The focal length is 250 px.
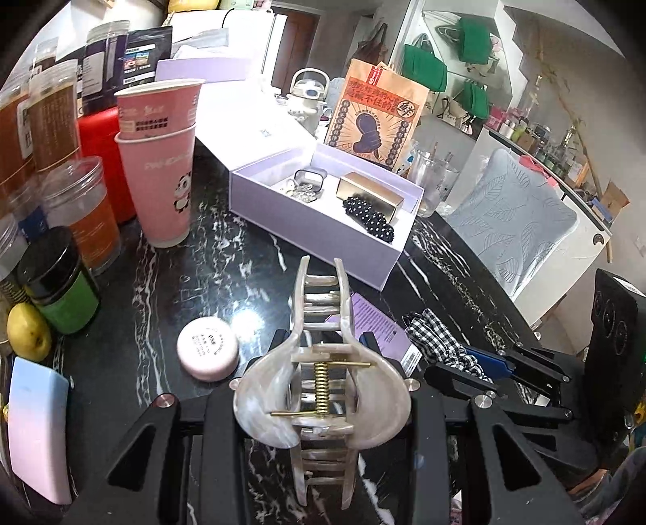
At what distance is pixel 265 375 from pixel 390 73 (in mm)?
474

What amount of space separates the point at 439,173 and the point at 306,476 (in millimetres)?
432

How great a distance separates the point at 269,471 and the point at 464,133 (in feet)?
8.286

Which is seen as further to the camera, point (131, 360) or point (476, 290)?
point (476, 290)

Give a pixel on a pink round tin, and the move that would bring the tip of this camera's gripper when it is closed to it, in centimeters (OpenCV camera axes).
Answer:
(208, 349), offset (-8.4, 2.1, 3.2)

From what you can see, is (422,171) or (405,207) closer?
(422,171)

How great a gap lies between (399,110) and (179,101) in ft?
1.224

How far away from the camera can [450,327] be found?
0.867ft

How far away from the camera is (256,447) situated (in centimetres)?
14.2

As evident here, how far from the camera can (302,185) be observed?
36.7 cm

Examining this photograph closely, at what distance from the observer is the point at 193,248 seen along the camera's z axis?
0.833 ft

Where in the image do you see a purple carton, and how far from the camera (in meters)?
(375,323), 0.225 meters

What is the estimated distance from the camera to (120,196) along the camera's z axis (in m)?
0.222

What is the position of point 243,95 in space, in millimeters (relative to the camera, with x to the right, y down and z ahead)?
(-147, -332, 357)

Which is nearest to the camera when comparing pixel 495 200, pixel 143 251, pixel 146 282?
pixel 146 282

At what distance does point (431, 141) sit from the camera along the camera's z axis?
2.045m

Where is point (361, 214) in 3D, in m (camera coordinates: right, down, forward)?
(0.056, -0.084, 0.344)

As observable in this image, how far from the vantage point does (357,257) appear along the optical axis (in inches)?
10.42

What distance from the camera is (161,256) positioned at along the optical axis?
0.235 meters
